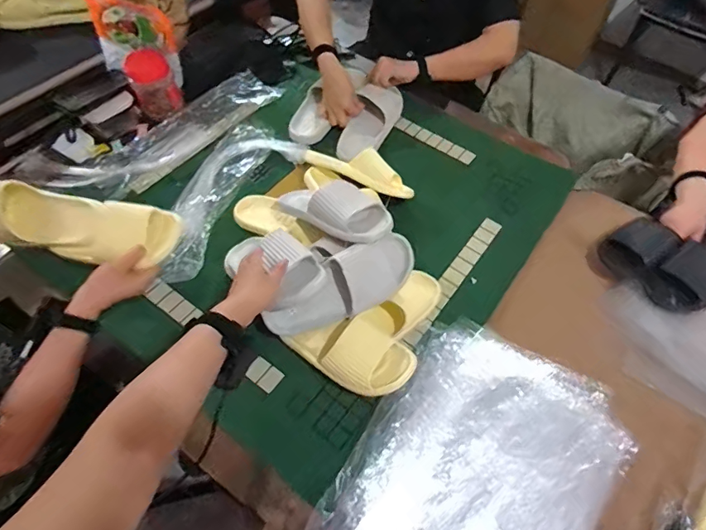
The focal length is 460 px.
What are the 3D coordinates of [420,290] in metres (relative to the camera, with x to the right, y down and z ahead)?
(0.127, 0.047, 0.841)

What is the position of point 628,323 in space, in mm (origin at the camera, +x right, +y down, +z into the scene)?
(519, 110, 816)

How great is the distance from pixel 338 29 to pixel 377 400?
2089mm

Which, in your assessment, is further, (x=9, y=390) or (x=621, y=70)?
(x=621, y=70)

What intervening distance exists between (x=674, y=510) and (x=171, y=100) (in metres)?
1.25

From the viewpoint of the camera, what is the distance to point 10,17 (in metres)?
1.06

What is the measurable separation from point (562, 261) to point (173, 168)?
85.4 cm

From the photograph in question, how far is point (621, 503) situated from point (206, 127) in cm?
106.8

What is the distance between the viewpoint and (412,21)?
4.015ft

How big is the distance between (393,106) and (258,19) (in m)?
0.52

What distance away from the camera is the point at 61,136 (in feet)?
3.42

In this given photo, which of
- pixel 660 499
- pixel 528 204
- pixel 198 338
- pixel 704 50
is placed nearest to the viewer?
pixel 198 338

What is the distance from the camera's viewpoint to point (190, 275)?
2.897ft

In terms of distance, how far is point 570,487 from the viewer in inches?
26.13

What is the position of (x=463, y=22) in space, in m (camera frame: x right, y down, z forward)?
(0.302, -0.655, 1.217)

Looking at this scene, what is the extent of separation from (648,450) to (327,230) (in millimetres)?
635

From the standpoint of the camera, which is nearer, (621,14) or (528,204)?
(528,204)

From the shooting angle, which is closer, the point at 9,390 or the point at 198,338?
the point at 198,338

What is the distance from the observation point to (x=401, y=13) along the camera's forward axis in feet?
3.99

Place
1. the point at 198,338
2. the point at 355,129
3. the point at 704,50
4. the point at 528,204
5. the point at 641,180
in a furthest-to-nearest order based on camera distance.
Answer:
the point at 704,50
the point at 641,180
the point at 355,129
the point at 528,204
the point at 198,338

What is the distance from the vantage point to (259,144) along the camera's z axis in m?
1.02

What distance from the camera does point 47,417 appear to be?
0.68 metres

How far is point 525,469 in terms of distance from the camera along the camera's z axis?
68.5 centimetres
